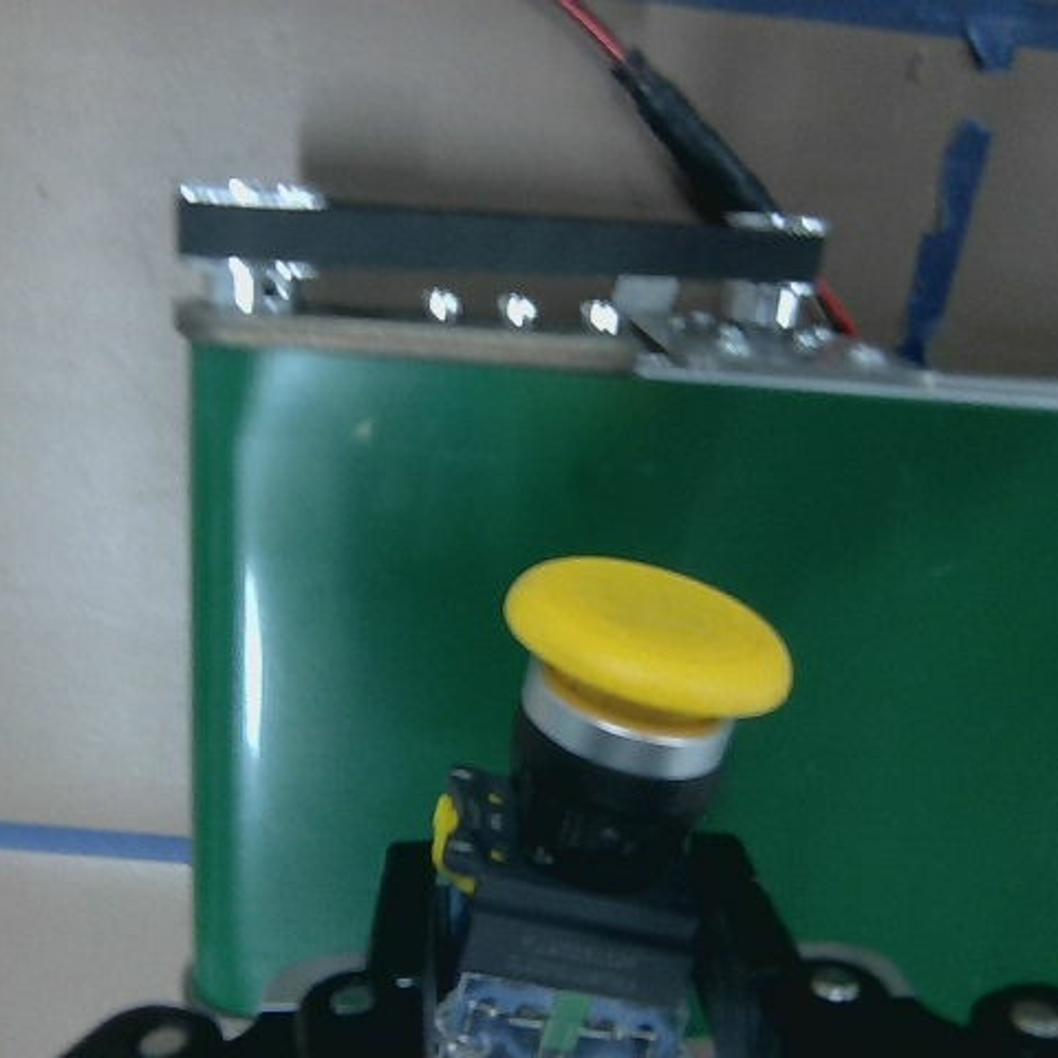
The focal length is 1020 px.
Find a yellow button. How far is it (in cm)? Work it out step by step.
Pixel: (657, 651)
Endpoints: (508, 601), (786, 694)
Size in the image = √((786 − 508)² + (694 − 601)²) = 293 px
Physical size ≈ 4.2 cm
Depth = focal length × physical size / size in the image = 1020 × 4.2 / 293 = 14.6 cm
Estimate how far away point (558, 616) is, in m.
0.15
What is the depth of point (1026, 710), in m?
0.20
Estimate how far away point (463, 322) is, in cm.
18.2
